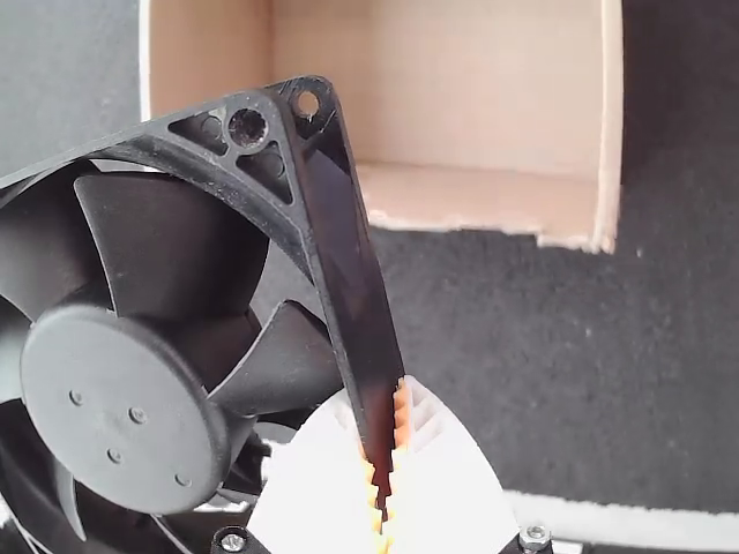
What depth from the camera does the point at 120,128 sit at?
0.345m

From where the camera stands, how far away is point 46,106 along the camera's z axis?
367 mm

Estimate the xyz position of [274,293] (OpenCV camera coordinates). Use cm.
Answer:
(-5.5, 0.2, 33.5)

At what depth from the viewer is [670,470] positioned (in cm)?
27.8

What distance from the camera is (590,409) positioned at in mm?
286

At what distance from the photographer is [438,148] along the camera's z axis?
27.4cm

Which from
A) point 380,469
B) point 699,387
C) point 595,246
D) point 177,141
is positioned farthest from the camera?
point 699,387

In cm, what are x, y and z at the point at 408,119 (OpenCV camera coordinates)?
(1.3, -7.6, 27.5)

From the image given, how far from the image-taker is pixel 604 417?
0.285m

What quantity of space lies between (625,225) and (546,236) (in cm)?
9.6

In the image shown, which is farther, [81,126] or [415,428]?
[81,126]

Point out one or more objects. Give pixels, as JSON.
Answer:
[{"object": "cooling fan", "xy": [150, 358]}]

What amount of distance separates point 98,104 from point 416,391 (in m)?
0.308

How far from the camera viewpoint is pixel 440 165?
276 mm

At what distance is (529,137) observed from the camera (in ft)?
0.839

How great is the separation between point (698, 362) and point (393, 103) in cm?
18.4

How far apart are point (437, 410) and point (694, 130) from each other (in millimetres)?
177

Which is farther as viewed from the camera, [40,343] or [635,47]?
[635,47]
